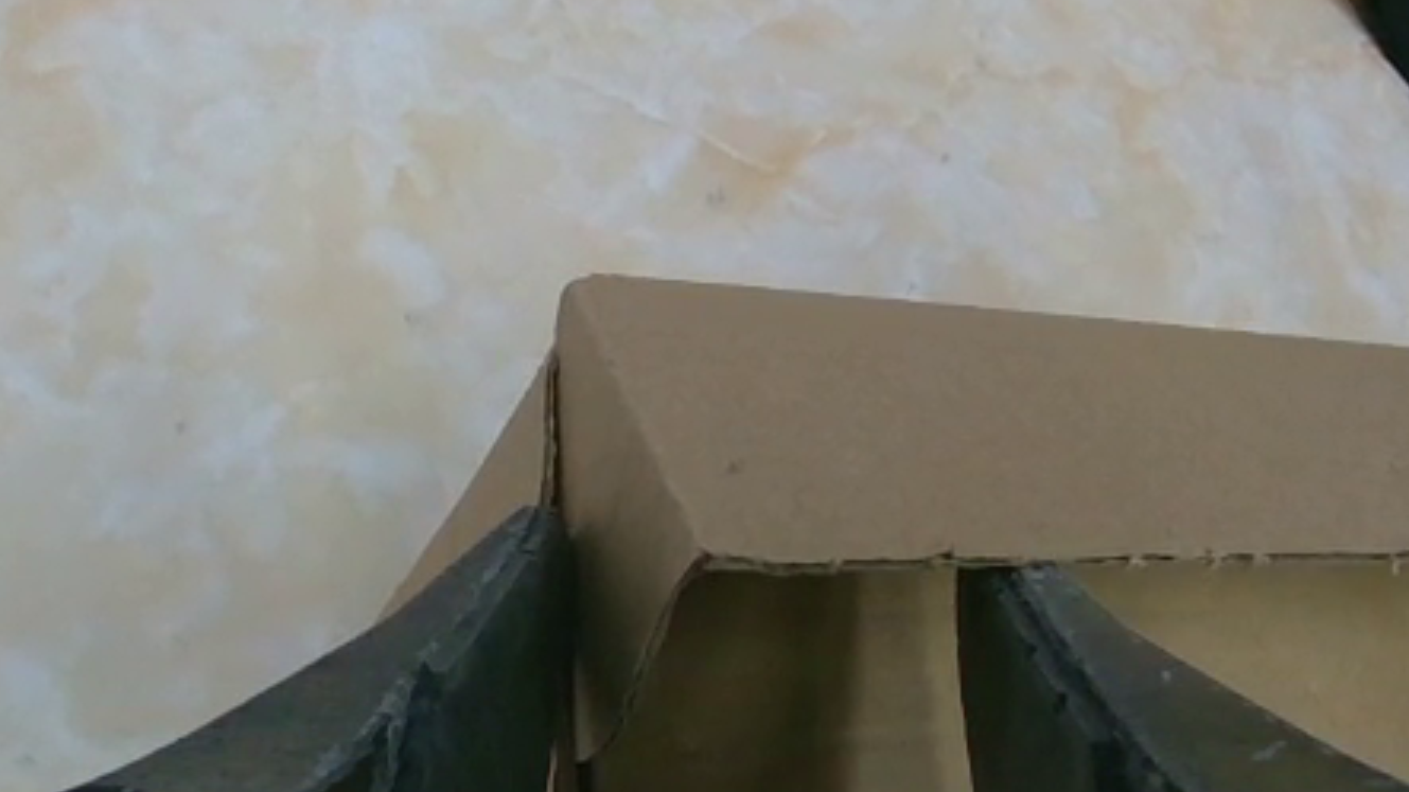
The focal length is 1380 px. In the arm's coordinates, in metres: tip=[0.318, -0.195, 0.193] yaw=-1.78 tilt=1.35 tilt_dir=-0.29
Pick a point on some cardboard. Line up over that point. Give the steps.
Cardboard: pixel (745, 456)
Where the gripper would land: (753, 554)
Offset right in the picture ~ -0.007 m
Offset up in the picture ~ 0.004 m
Picture right, in the arm's axes = (cos(yaw), sin(yaw)) = (cos(-1.78), sin(-1.78)) = (-0.208, -0.978)
Picture up, in the arm's axes = (-sin(yaw), cos(yaw)) = (0.978, -0.208)
Move = offset right * picture right + offset up * picture up = -0.007 * (-0.208, -0.978) + 0.004 * (0.978, -0.208) = (0.005, 0.006) m
New position = tip + move = (0.318, -0.195) + (0.005, 0.006) = (0.323, -0.189) m
Distance to move = sqrt(0.005**2 + 0.006**2) = 0.008 m
Lined up to begin with (within 0.02 m)? 0.008 < 0.02, so yes
